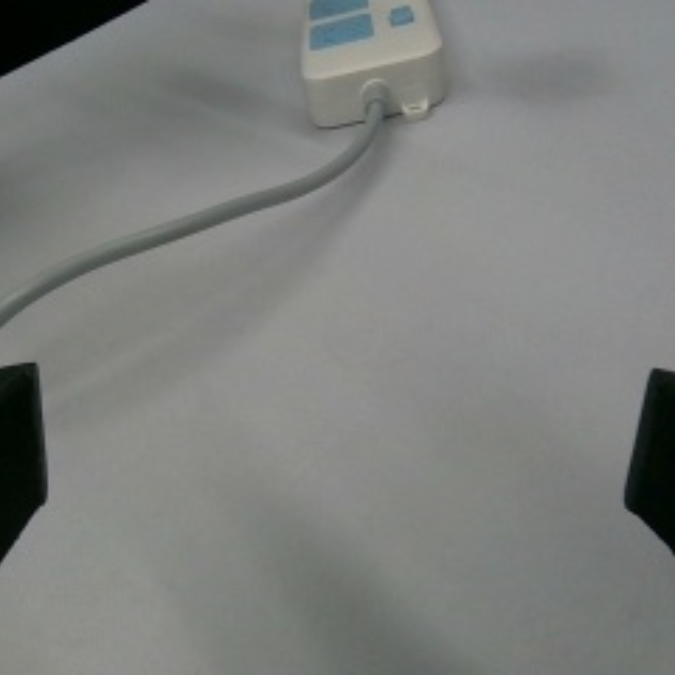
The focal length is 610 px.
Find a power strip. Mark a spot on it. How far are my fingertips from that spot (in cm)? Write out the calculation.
Where the fingertips would meet: at (320, 372), depth: about 11.2 cm
Power strip: at (369, 37), depth: about 30.8 cm
Ahead = object depth - fingertip depth = 30.8 - 11.2 = 19.6 cm
Right of the fingertips: about 4.1 cm
Down from the fingertips: about -15.8 cm
Distance = sqrt(ahead^2 + right^2 + down^2) = sqrt(19.6^2 + 4.1^2 + (-15.8)^2) = 25.5 cm
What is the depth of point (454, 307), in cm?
21.4
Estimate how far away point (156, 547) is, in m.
0.185
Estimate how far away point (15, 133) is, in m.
0.430
